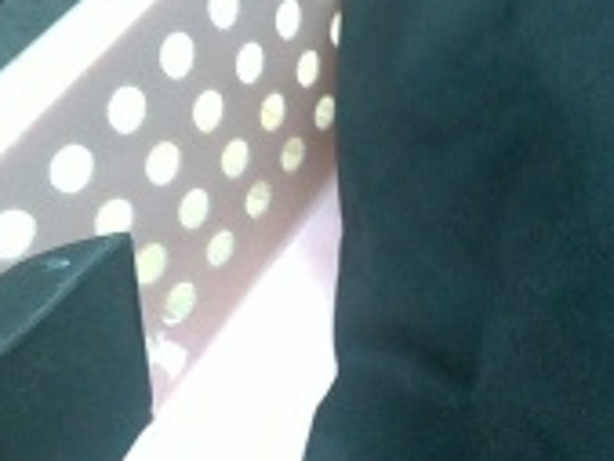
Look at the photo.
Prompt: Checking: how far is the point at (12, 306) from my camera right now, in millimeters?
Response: 75 millimeters

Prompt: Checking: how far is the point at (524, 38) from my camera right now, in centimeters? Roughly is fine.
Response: 13 centimeters

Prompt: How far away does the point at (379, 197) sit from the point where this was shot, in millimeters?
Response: 146 millimeters

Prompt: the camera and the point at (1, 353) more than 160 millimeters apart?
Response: no

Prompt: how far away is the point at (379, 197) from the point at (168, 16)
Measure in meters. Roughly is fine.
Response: 0.05 meters

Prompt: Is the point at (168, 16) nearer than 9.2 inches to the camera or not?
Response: yes

